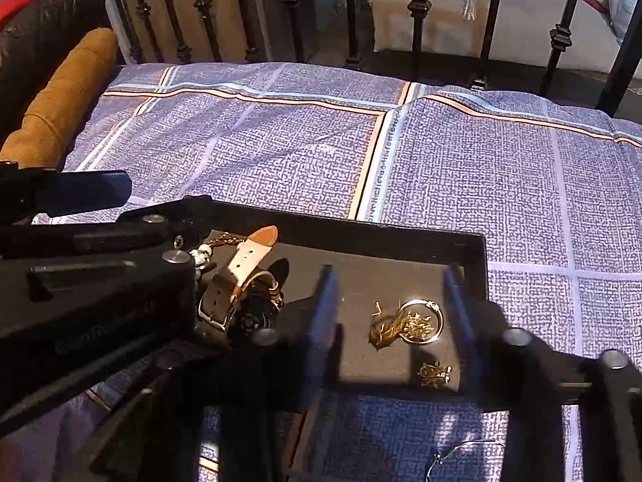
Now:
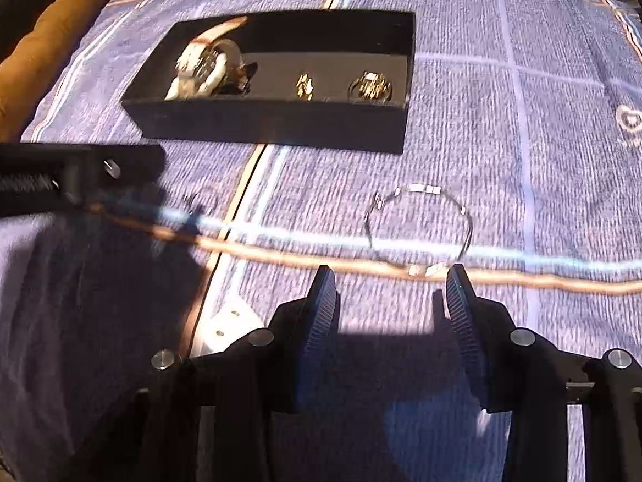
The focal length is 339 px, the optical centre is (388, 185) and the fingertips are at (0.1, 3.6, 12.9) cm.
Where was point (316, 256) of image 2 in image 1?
out of view
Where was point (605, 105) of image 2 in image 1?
out of view
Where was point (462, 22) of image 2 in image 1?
[520, 206]
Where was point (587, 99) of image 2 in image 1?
[638, 300]
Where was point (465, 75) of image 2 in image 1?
[526, 292]
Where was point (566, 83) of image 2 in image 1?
[621, 283]
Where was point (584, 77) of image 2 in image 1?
[637, 269]
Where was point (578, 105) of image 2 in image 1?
[629, 310]
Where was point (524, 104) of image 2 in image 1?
[581, 325]
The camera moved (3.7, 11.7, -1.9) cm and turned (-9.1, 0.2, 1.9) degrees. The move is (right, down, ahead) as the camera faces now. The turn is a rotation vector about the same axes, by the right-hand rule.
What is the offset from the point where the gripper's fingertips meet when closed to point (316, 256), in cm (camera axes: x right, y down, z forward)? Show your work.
Match in image 1: out of view, so can't triangulate
Estimated depth ≈ 16.7 cm
Right of the camera = (x - centre x) * depth / focal length = (316 - 388) * 16.7 / 339 = -3.5 cm
Down from the camera = (y - centre y) * depth / focal length = (256 - 185) * 16.7 / 339 = 3.5 cm
Offset = (right, down, depth) - fingertips = (-3.5, 3.5, 16.7) - (0.1, 3.6, 12.9) = (-3.6, -0.1, 3.8) cm
Between the fingers? no
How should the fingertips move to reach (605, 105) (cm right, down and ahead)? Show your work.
Match in image 1: out of view, so can't triangulate
Estimated depth ≈ 22.1 cm
Right of the camera ≈ 17.0 cm
Down from the camera ≈ -6.2 cm
Offset = (right, down, depth) - fingertips = (17.0, -6.2, 22.1) - (0.1, 3.6, 12.9) = (16.9, -9.8, 9.2) cm
Between the fingers? no
